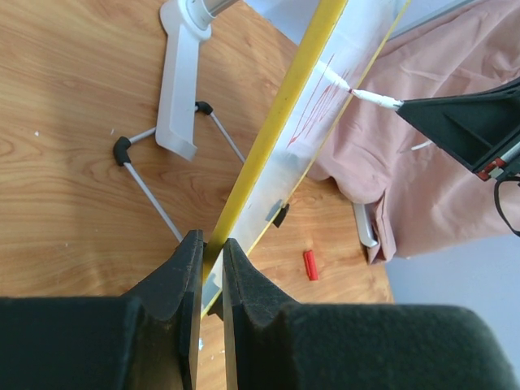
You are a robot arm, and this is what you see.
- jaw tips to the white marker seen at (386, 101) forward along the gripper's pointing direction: 19.5 cm
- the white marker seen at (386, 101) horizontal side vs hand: right
